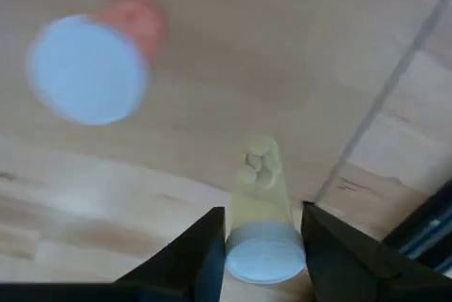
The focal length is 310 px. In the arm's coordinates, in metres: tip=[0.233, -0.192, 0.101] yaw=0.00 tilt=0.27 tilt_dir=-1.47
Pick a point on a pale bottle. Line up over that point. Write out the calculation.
Pale bottle: at (260, 184)
Going straight down, the gripper lands at: (264, 219)
Offset right in the image ≈ -0.002 m
Offset up in the image ≈ 0.012 m
Image right, in the arm's axes = (cos(yaw), sin(yaw)) = (cos(0.00), sin(0.00)) = (1.000, 0.000)
Image up, in the arm's axes = (-sin(yaw), cos(yaw)) = (0.000, 1.000)
Move = offset right × image right + offset up × image up = -0.002 × (1.000, 0.000) + 0.012 × (0.000, 1.000) = (-0.002, 0.012) m
New position = tip + move = (0.233, -0.192) + (-0.002, 0.012) = (0.231, -0.180) m
Distance to move = √((-0.002)² + 0.012²) = 0.012 m
Lined up before moving (within 0.02 m)? 0.012 < 0.02, so yes
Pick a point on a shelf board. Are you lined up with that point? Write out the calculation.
Shelf board: at (166, 193)
Going straight down, the gripper lands at: (264, 219)
Offset right in the image ≈ -0.063 m
Offset up in the image ≈ -0.083 m, ignoring height (the point only appears above the landing spot because of the viewpoint)
Image right, in the arm's axes = (cos(yaw), sin(yaw)) = (cos(0.00), sin(0.00)) = (1.000, 0.000)
Image up, in the arm's axes = (-sin(yaw), cos(yaw)) = (0.000, 1.000)
Move = offset right × image right + offset up × image up = -0.063 × (1.000, 0.000) + (-0.083) × (0.000, 1.000) = (-0.063, -0.083) m
New position = tip + move = (0.233, -0.192) + (-0.063, -0.083) = (0.170, -0.275) m
Distance to move = √((-0.063)² + (-0.083)²) = 0.104 m
Lined up (within 0.02 m)? 0.104 ≥ 0.02, so no
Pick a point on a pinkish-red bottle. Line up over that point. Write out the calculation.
Pinkish-red bottle: at (91, 65)
Going straight down, the gripper lands at: (264, 219)
Offset right in the image ≈ -0.046 m
Offset up in the image ≈ 0.054 m
Image right, in the arm's axes = (cos(yaw), sin(yaw)) = (cos(0.00), sin(0.00)) = (1.000, 0.000)
Image up, in the arm's axes = (-sin(yaw), cos(yaw)) = (0.000, 1.000)
Move = offset right × image right + offset up × image up = -0.046 × (1.000, 0.000) + 0.054 × (0.000, 1.000) = (-0.046, 0.054) m
New position = tip + move = (0.233, -0.192) + (-0.046, 0.054) = (0.187, -0.138) m
Distance to move = √((-0.046)² + 0.054²) = 0.071 m
Lined up before moving (within 0.02 m)? 0.071 ≥ 0.02, so no
